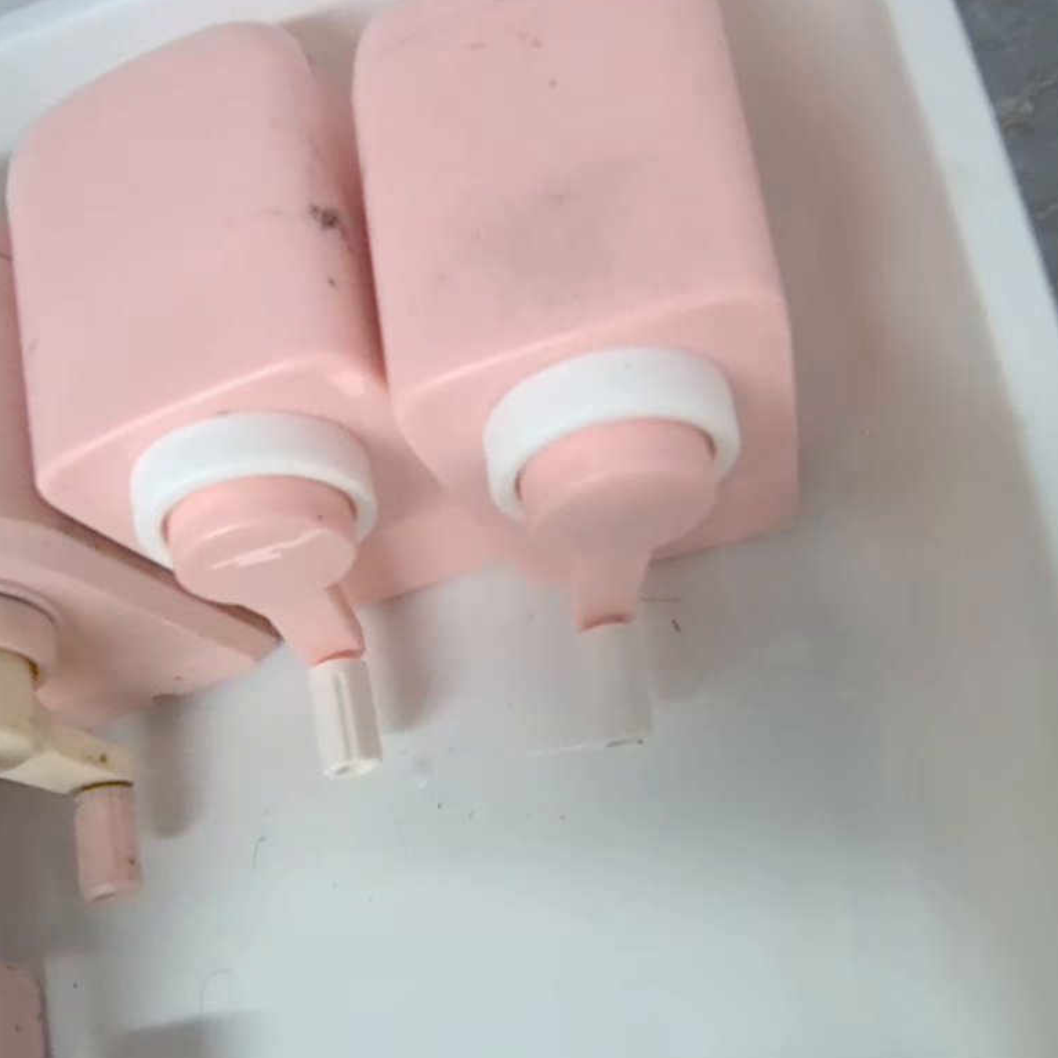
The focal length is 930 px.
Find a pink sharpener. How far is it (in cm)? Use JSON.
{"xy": [582, 310], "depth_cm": 11.3}
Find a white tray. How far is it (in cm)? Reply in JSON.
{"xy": [637, 1047], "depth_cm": 16.7}
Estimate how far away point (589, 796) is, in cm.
17.8
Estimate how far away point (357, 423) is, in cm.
12.9
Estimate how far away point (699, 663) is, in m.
0.177
